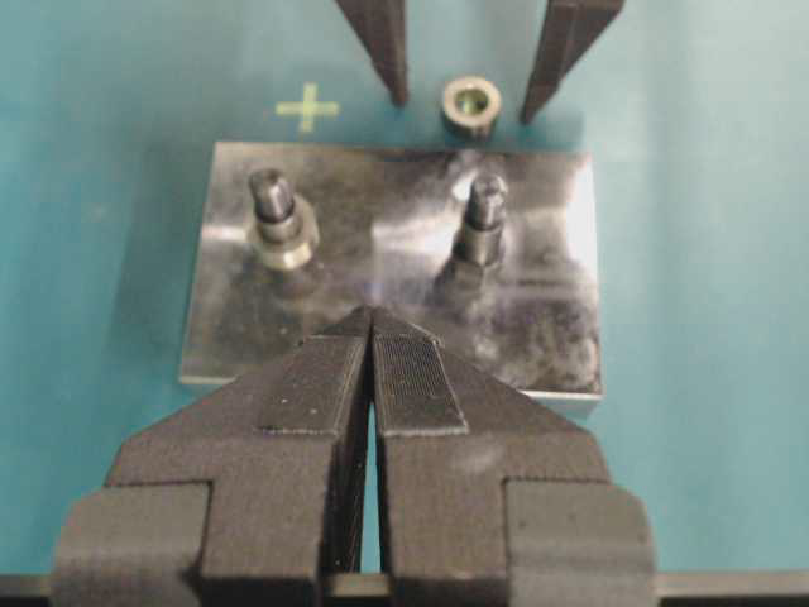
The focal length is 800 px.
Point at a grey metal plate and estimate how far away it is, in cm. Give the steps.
Position in the image: (521, 319)
Endpoints: (198, 261), (596, 277)
Span in the image = sqrt((596 - 198)^2 + (277 - 261)^2) = 398 px
Physical span ≈ 14.6 cm
Depth = focal length * physical span / span in the image = 800 * 14.6 / 398 = 29.3 cm
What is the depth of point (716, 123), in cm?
34.4
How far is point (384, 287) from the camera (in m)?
0.292
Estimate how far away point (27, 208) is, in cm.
33.6
